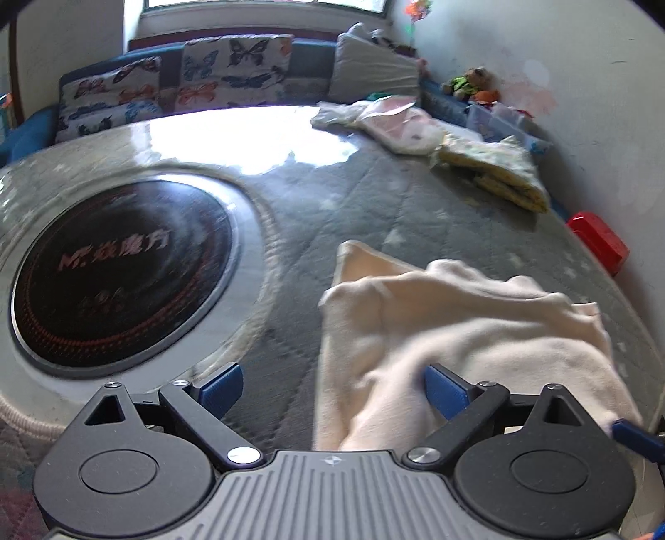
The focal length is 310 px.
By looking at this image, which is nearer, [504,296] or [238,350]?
[238,350]

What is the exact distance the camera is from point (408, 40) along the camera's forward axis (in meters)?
1.770

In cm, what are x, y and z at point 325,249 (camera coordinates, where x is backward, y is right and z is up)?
(-24.7, -0.8, 3.5)

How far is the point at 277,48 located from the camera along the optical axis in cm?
127.1

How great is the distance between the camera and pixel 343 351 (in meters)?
0.168

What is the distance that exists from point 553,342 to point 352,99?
1.779 m

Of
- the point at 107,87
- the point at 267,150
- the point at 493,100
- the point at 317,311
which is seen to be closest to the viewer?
the point at 317,311

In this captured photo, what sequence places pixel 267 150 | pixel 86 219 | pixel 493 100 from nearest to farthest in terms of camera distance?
1. pixel 86 219
2. pixel 267 150
3. pixel 493 100

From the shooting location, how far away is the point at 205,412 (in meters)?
0.077

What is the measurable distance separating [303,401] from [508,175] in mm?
401

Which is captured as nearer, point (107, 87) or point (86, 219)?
point (86, 219)

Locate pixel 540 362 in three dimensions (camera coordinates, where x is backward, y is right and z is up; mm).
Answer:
(-179, 145, -49)

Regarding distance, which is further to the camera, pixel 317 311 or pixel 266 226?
pixel 266 226

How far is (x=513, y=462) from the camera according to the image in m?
0.052

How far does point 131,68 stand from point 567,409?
73.68 inches

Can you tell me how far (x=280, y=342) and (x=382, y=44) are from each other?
2112 mm

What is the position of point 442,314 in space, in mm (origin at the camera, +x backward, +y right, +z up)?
(-196, 72, -14)

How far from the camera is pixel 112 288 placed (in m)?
0.190

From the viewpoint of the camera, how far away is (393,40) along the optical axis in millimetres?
1914

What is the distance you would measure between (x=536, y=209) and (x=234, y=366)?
17.27 inches

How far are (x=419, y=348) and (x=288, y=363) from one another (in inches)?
3.02

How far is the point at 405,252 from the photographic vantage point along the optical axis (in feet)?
0.860

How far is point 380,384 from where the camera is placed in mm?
154
